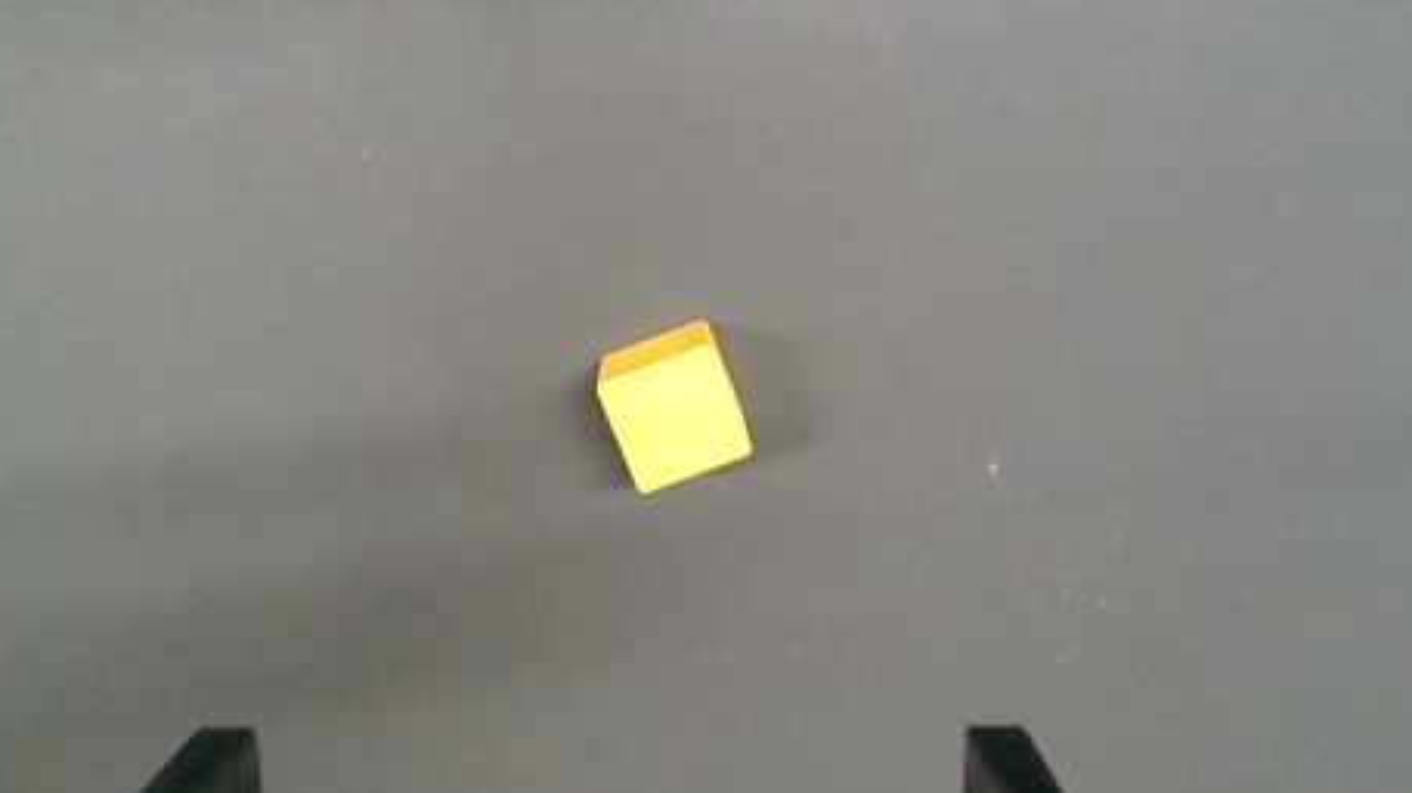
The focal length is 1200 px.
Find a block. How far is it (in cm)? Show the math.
Pixel: (673, 413)
Opposite edges: (646, 338), (697, 474)
Size in pixels = √((697 - 646)² + (474 - 338)²) = 145 px
Actual size ≈ 6.2 cm
Distance = focal length × actual size / size in pixels = 1200 × 6.2 / 145 = 51.3 cm
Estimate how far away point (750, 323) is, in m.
0.531
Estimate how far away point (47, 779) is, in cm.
57.2
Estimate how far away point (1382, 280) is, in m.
0.532
